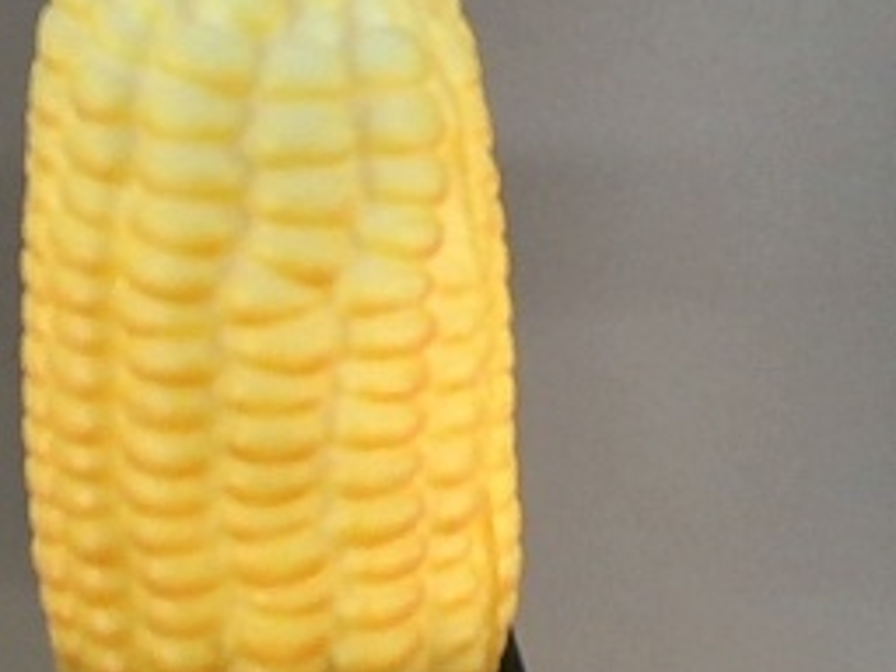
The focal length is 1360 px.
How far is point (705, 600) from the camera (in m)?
0.280
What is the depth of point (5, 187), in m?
0.247
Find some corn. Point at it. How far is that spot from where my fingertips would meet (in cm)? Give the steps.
Where the fingertips would meet: pixel (308, 652), depth ≈ 16.4 cm
Corn: pixel (267, 313), depth ≈ 10.2 cm
Ahead = object depth - fingertip depth = 10.2 - 16.4 = -6.2 cm
Right of the fingertips ≈ 0.1 cm
Down from the fingertips ≈ -4.8 cm
Total distance = √(ahead² + right² + down²) = √((-6.2)² + 0.1² + (-4.8)²) = 7.8 cm
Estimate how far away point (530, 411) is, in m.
0.262
